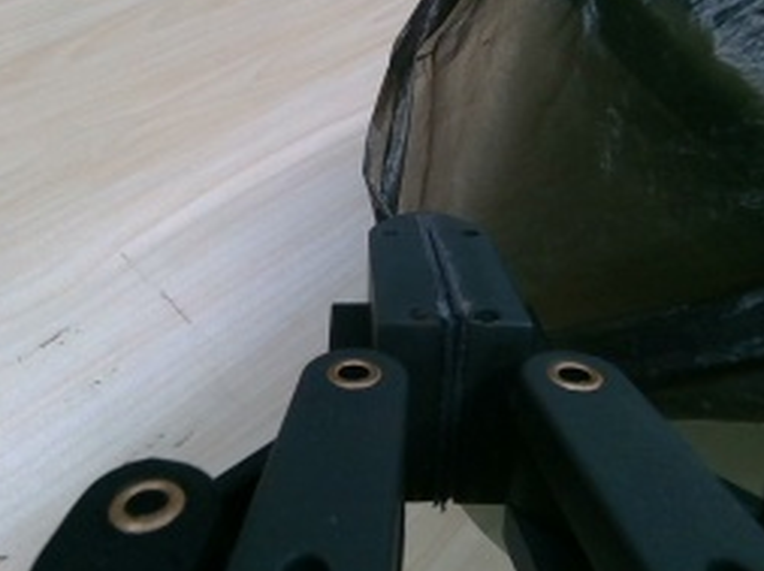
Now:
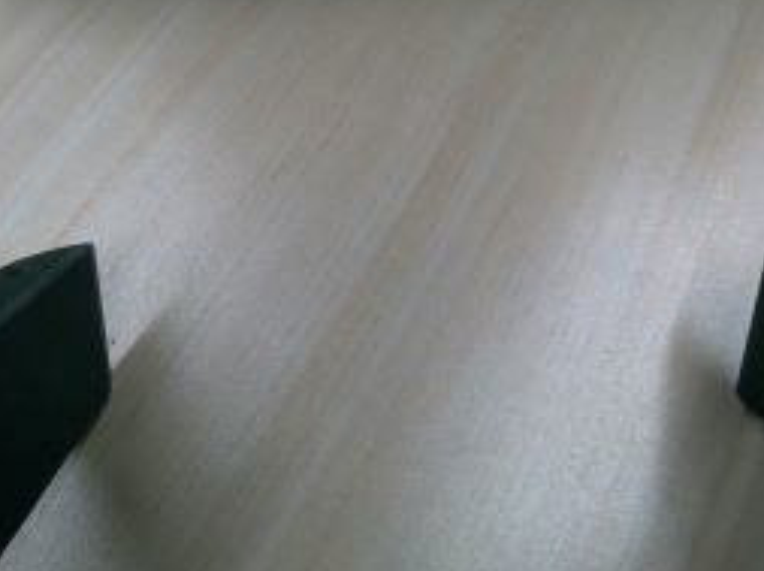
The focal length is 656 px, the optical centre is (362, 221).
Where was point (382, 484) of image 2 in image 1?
out of view
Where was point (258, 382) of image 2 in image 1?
out of view
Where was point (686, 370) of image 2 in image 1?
out of view
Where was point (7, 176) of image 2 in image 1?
out of view
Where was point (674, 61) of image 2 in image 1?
out of view
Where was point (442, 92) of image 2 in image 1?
out of view
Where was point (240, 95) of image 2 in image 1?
out of view
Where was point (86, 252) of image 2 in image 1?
on the gripper
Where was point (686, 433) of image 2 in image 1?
out of view
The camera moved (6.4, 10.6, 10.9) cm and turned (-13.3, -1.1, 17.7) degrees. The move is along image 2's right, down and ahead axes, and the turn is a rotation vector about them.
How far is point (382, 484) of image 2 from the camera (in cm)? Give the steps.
Same point in image 1: out of view, so can't triangulate
Depth ≈ 9.0 cm
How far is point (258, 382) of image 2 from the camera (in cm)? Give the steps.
Same point in image 1: out of view, so can't triangulate
Depth ≈ 9.6 cm
